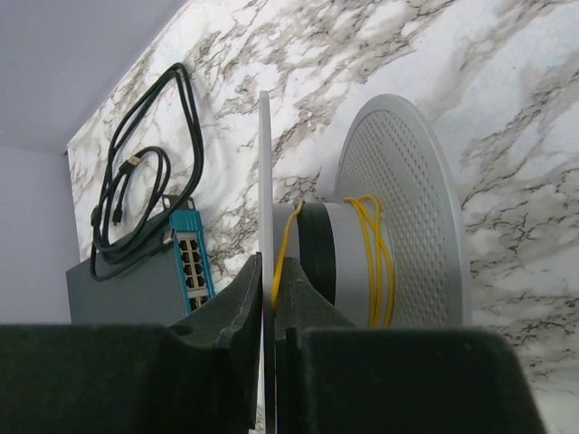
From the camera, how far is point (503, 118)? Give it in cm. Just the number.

23.5

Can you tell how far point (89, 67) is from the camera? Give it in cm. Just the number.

52.6

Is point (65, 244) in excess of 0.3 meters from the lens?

yes

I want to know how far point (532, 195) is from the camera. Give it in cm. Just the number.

22.4

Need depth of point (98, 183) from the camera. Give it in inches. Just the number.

23.2

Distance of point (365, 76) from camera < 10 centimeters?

no

